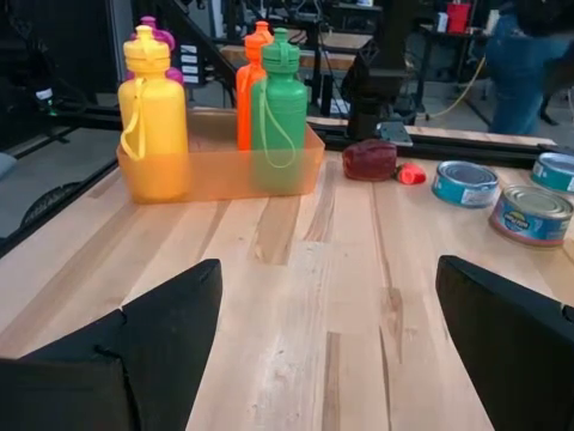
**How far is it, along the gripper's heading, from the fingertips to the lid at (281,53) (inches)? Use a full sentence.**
Projected onto the approach axis, the distance from the fingertips to the lid at (281,53) comes to 15.8 in.

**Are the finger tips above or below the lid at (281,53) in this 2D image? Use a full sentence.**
The finger tips appear below the lid at (281,53) in the 2D image.

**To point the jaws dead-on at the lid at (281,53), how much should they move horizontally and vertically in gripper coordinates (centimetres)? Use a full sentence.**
To line the gripper up with the lid at (281,53) in its own frame, it should move 3.6 cm to the left and 7.1 cm up.

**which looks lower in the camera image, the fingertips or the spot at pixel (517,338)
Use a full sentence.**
In the camera image, the spot at pixel (517,338) appears lower than the fingertips.

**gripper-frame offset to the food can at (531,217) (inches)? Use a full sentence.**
In the end effector's own frame, reaching the food can at (531,217) takes a move of 9.8 in to the right, 4.0 in down and 12.3 in forward.

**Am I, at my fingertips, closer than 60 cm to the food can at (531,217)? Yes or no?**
yes

